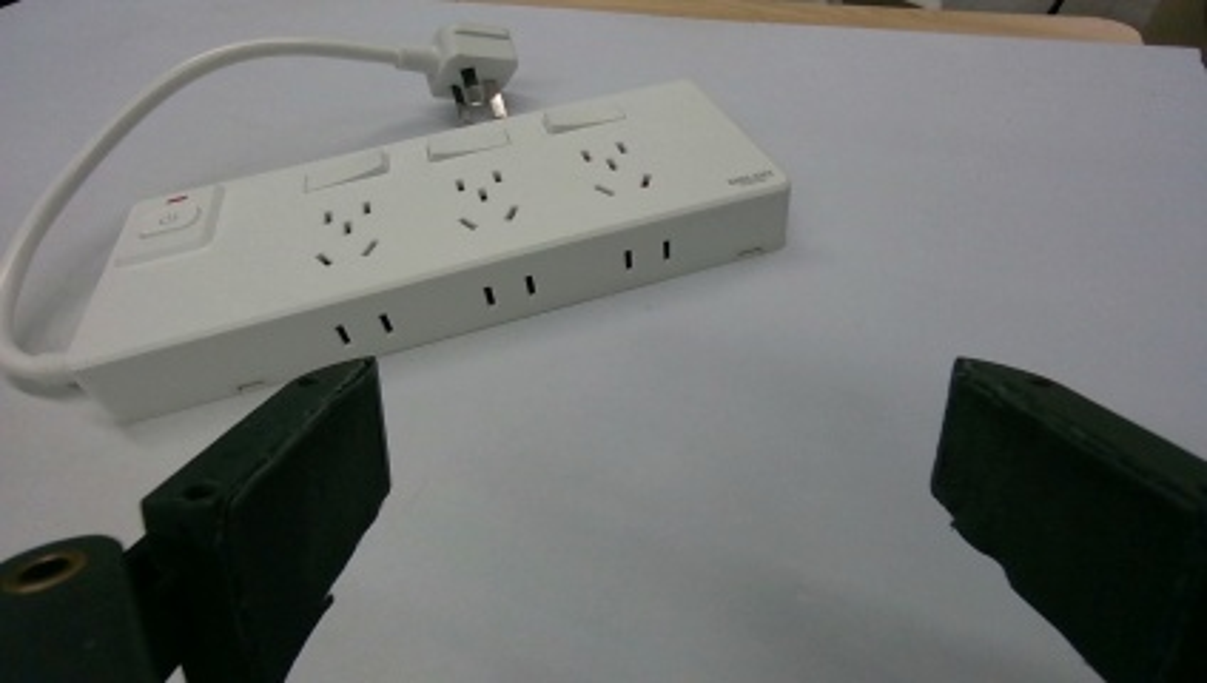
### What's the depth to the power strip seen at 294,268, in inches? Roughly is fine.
7

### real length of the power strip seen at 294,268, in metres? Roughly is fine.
0.21

